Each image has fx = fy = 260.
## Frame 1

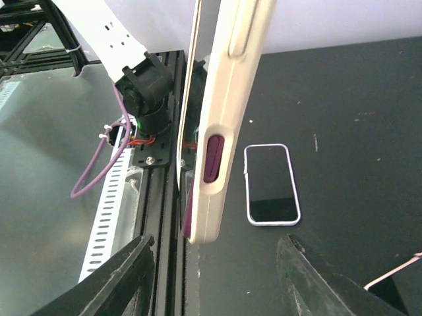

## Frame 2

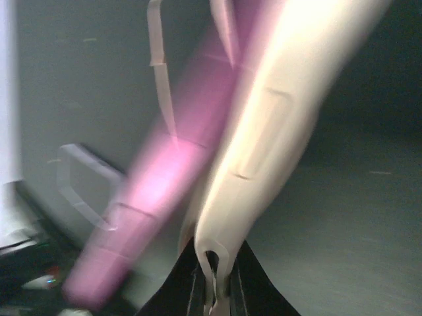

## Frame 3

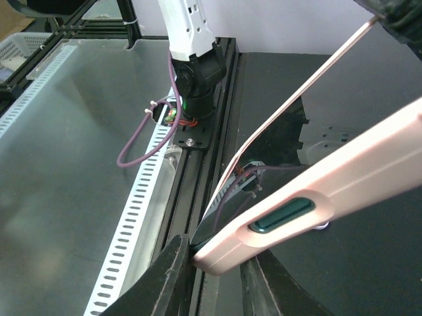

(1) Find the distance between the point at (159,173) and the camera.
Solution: 46.7 cm.
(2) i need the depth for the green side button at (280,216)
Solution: 6.1 cm.
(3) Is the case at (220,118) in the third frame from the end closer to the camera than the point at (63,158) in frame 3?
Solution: Yes.
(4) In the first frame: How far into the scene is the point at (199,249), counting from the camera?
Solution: 37.1 cm.
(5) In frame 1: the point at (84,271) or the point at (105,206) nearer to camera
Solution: The point at (84,271).
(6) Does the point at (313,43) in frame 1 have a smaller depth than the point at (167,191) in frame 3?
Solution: No.
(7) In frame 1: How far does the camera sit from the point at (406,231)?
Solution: 35.3 cm.
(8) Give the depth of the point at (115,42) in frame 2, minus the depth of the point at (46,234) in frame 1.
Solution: -12.9 cm.
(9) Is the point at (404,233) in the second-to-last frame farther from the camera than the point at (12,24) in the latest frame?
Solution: No.
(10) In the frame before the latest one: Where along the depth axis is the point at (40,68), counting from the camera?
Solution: 42.9 cm.
